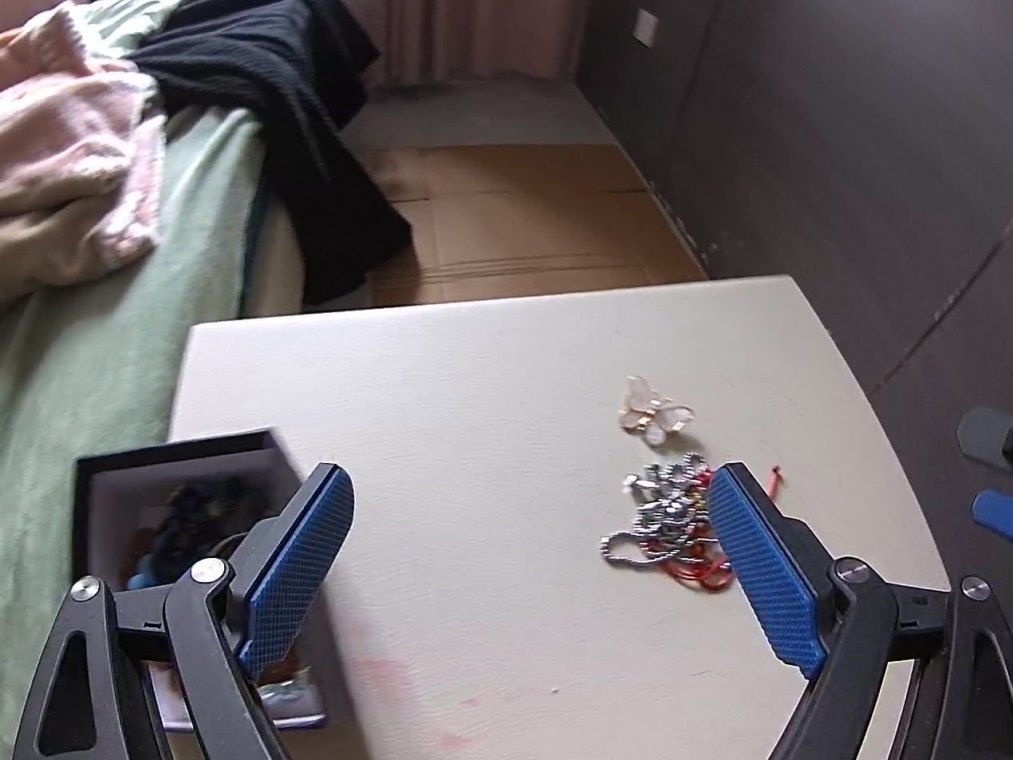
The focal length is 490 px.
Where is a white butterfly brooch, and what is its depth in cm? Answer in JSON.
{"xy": [650, 416], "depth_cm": 25.7}
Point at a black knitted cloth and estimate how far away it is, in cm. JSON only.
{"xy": [300, 77], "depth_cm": 57.7}
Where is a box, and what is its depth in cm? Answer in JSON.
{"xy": [127, 488], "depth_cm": 15.4}
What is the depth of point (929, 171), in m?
0.452
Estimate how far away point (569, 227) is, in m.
1.053
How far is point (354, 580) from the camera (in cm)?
18.7
